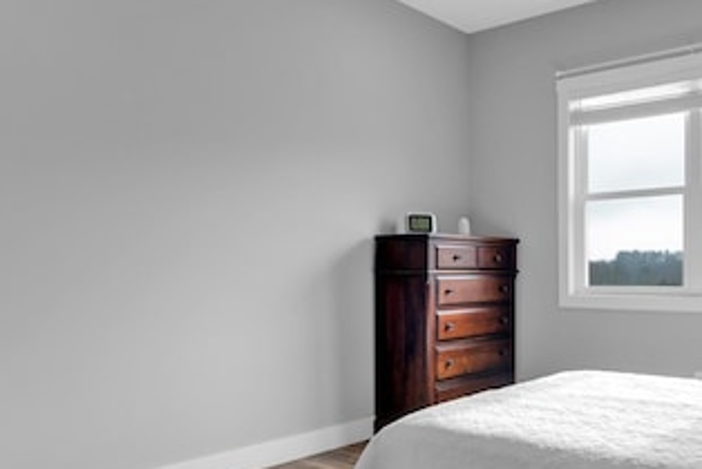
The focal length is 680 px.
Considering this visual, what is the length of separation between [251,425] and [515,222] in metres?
2.28

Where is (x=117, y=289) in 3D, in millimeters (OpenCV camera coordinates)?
(-1012, 256, 3295)

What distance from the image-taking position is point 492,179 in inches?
194

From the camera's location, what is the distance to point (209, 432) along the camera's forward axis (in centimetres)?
356

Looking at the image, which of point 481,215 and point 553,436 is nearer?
point 553,436

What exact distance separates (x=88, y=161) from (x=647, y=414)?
8.34 ft

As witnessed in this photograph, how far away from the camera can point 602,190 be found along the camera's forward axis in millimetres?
4420

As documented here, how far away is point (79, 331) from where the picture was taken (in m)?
3.18

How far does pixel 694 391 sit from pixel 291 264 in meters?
2.27

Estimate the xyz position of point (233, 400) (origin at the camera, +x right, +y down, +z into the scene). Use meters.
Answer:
(-0.58, 0.87, 3.66)

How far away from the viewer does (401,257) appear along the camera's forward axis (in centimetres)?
421

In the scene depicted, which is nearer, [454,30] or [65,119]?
[65,119]

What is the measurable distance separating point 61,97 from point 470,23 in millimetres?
2873

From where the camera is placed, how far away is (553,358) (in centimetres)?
449

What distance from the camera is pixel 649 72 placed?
402cm

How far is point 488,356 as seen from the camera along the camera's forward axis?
175 inches

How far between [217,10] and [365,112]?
3.57ft

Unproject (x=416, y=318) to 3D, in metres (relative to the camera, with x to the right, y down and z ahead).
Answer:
(0.41, 0.51, 4.09)

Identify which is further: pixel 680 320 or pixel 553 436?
pixel 680 320

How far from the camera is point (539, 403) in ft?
7.71

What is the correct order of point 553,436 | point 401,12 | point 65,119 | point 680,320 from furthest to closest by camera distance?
point 401,12
point 680,320
point 65,119
point 553,436

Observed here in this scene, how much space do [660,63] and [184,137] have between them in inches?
109

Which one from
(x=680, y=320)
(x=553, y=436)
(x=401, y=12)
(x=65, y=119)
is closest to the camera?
(x=553, y=436)
